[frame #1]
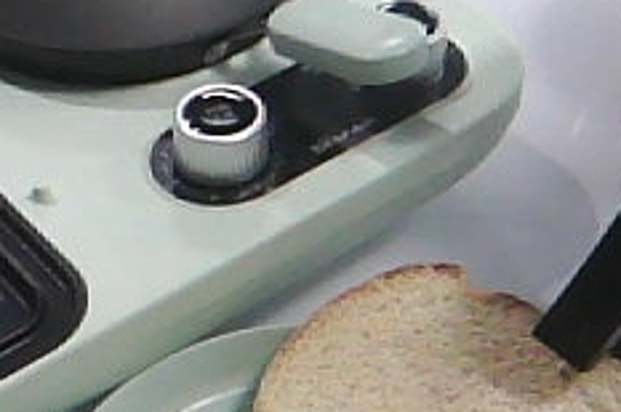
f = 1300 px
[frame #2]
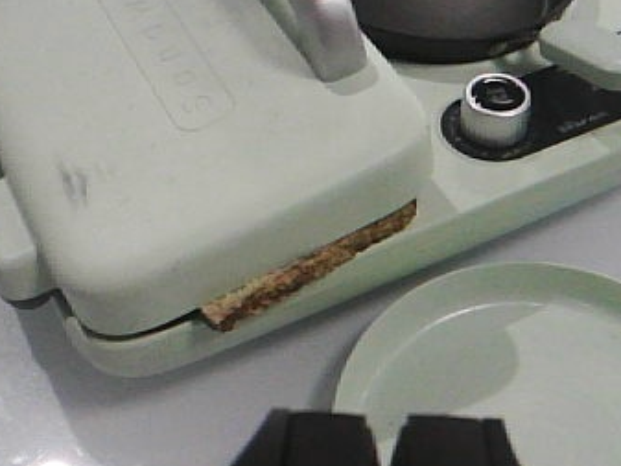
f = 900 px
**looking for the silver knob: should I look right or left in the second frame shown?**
right

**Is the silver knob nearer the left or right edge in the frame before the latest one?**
left

